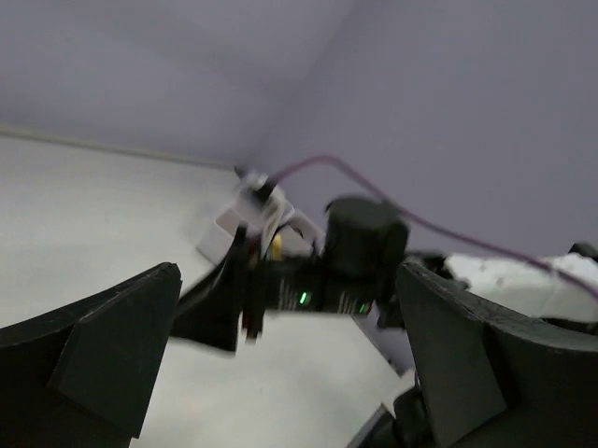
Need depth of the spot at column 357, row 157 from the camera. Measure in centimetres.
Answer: 91.4
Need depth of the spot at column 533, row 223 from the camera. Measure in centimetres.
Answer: 71.7
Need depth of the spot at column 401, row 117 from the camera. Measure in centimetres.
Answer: 85.2
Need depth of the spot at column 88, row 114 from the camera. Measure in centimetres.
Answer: 68.7
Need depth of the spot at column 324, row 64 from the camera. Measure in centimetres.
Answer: 95.5
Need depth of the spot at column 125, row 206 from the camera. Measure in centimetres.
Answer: 64.7
